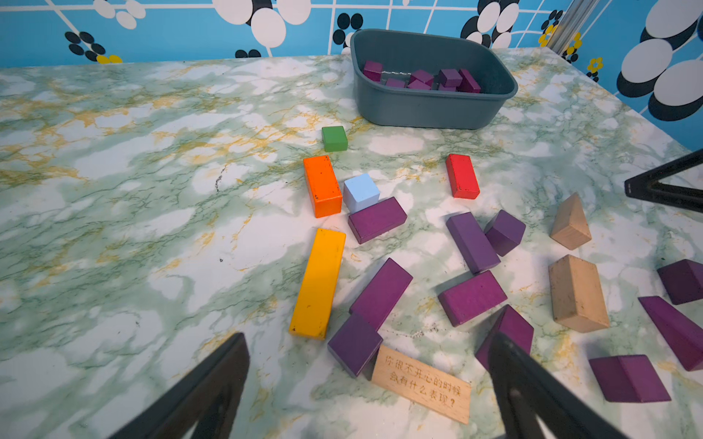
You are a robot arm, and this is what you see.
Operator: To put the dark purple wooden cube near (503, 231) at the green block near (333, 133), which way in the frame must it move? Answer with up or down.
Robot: up
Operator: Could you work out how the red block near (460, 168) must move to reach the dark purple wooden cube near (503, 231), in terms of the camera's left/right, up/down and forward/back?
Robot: 2.0 centimetres right / 7.1 centimetres down / 6.6 centimetres back
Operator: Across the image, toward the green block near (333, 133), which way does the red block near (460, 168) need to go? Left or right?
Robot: left
